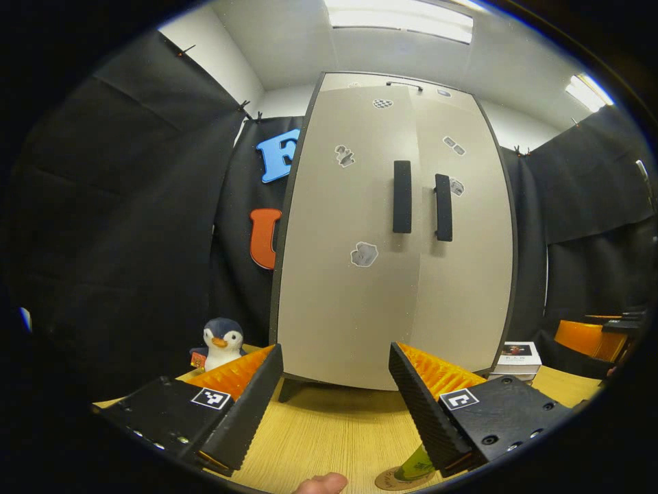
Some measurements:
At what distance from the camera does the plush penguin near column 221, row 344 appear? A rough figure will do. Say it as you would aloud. forty-two centimetres
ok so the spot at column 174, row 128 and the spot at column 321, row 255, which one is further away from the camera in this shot the spot at column 174, row 128
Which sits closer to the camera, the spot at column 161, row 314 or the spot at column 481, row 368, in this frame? the spot at column 481, row 368
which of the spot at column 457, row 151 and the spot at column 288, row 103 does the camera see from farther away the spot at column 288, row 103
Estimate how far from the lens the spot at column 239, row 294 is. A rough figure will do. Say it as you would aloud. eighty-eight centimetres
